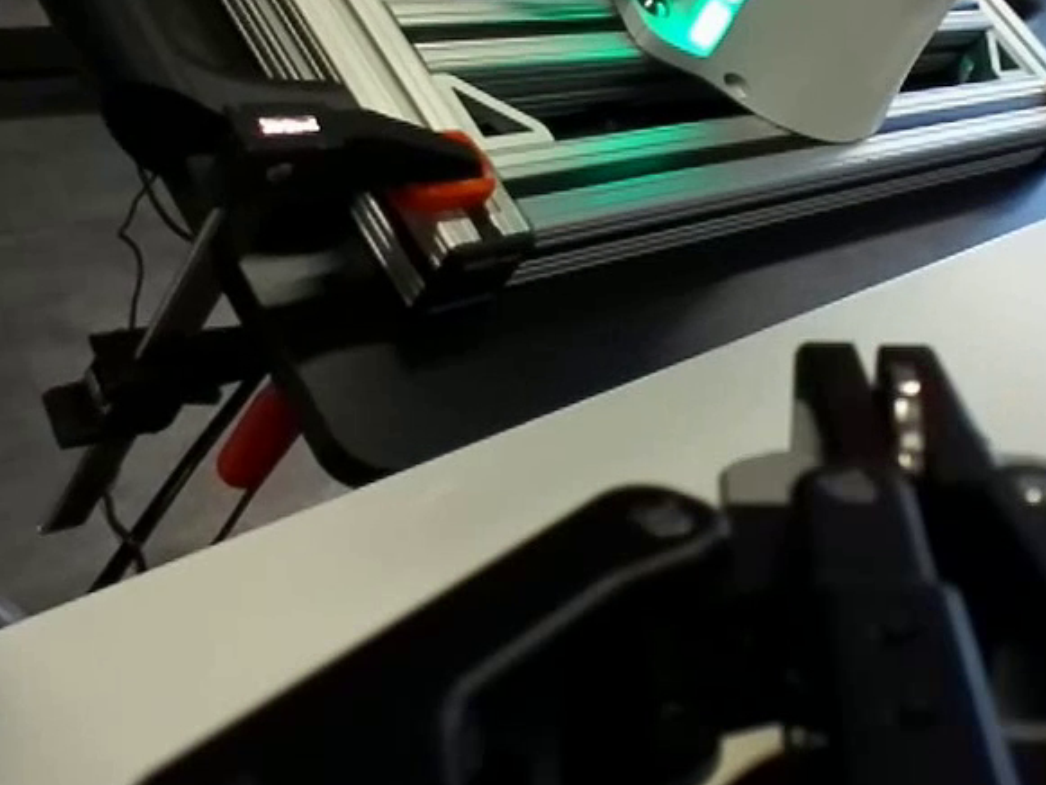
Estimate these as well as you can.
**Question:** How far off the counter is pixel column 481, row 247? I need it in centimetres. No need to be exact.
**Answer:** 0

